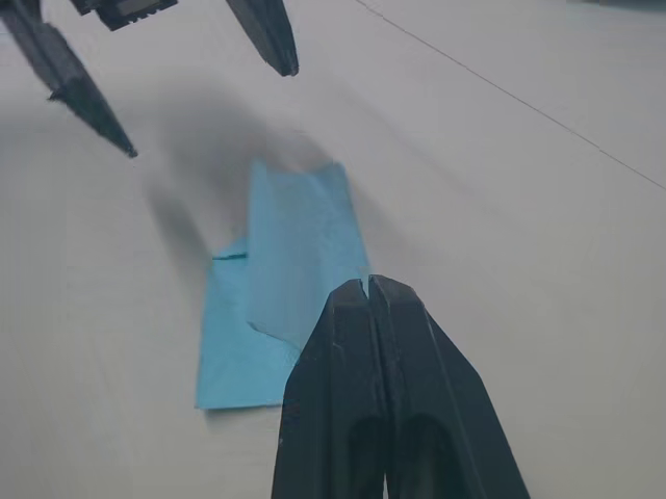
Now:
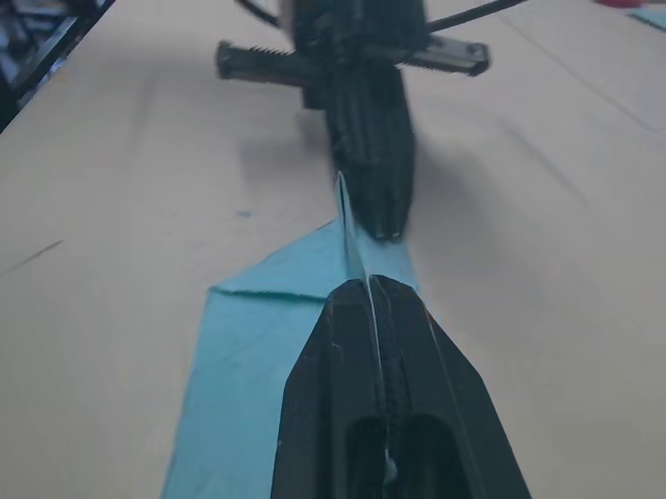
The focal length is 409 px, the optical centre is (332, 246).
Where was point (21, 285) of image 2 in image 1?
out of view
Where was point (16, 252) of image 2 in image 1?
out of view
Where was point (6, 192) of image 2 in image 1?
out of view
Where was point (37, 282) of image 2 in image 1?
out of view
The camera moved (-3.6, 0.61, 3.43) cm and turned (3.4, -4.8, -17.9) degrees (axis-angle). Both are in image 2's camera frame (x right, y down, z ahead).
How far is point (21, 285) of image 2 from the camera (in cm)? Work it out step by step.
Match in image 1: out of view, so can't triangulate
Depth ≈ 13.9 cm
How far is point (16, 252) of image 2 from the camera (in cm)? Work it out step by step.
Match in image 1: out of view, so can't triangulate
Depth ≈ 14.7 cm
